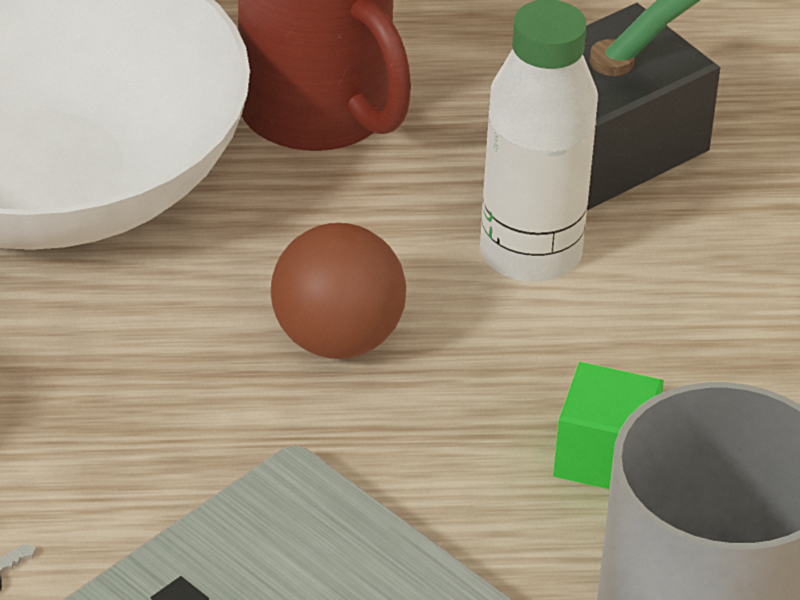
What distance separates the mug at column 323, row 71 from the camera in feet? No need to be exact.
5 ft
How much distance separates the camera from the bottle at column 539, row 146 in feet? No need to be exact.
4 ft
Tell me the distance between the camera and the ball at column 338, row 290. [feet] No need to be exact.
4 ft
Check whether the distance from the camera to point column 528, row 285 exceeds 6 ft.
no
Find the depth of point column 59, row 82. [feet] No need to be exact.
5 ft
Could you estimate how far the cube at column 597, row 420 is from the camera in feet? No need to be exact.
4 ft
